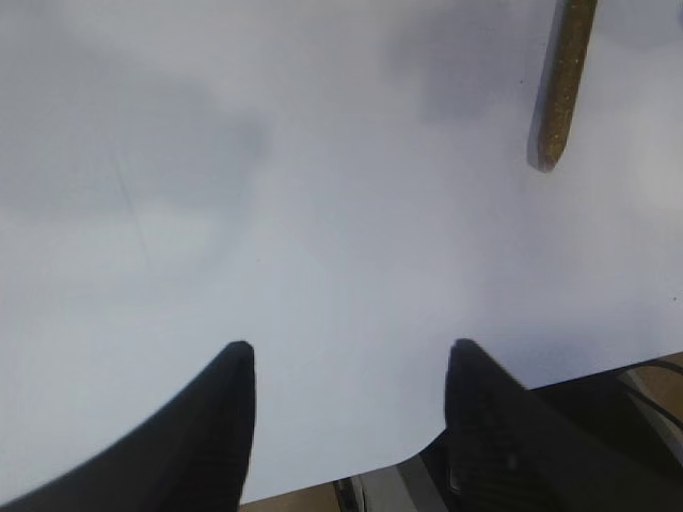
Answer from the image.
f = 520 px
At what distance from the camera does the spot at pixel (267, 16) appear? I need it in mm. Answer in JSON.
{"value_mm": 253}

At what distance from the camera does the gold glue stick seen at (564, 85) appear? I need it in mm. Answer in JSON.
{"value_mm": 262}

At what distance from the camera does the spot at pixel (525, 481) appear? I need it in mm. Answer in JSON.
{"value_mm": 76}

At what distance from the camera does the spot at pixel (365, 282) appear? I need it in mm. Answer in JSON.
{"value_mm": 281}

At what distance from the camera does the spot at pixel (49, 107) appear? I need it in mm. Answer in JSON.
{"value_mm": 249}

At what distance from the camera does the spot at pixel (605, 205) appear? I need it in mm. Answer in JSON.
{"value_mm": 287}

